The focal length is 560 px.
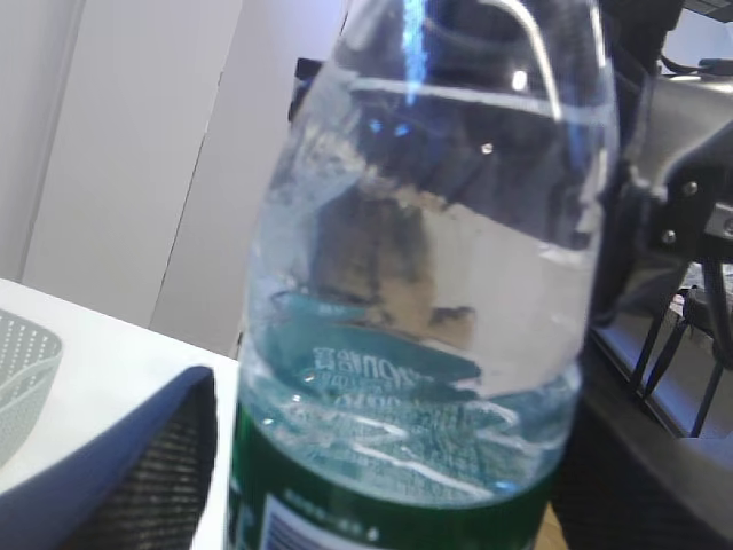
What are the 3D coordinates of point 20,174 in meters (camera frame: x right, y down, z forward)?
(-0.972, -0.227, 1.590)

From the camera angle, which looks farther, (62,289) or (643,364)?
(643,364)

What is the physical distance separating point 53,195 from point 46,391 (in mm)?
1453

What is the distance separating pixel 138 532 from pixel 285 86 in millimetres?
1773

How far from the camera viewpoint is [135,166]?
5.530 feet

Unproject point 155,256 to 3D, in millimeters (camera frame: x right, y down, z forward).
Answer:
(-668, 1, 1780)

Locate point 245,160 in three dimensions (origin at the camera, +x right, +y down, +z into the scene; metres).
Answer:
(-0.385, -0.300, 1.785)

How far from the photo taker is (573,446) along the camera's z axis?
0.103 metres

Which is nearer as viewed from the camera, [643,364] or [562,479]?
[562,479]

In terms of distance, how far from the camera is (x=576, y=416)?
0.327 feet

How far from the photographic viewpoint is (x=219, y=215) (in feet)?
5.964

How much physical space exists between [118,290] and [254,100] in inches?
29.04

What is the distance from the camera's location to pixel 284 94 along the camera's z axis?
175.4cm

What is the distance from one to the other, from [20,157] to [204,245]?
55.8 centimetres

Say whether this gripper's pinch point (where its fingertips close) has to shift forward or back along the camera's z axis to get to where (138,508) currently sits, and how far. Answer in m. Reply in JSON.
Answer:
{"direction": "back", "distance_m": 0.037}

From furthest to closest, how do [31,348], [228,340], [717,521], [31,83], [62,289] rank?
[228,340], [62,289], [31,83], [31,348], [717,521]

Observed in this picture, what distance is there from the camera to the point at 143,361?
63.5cm

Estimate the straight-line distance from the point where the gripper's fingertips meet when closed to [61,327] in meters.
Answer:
0.632

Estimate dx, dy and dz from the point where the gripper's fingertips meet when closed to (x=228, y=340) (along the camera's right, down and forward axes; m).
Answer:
(-0.485, 0.264, 1.839)

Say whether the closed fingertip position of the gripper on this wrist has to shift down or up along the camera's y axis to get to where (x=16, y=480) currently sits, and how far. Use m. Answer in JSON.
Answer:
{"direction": "down", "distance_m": 0.138}

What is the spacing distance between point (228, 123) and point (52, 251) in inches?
26.10

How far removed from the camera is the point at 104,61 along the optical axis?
5.220 ft

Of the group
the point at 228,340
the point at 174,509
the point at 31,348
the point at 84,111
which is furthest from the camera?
the point at 228,340

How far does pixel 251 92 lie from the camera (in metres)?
1.734

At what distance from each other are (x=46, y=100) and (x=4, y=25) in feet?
0.908

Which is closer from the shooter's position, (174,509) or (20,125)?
(174,509)

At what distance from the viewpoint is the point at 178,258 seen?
1835mm
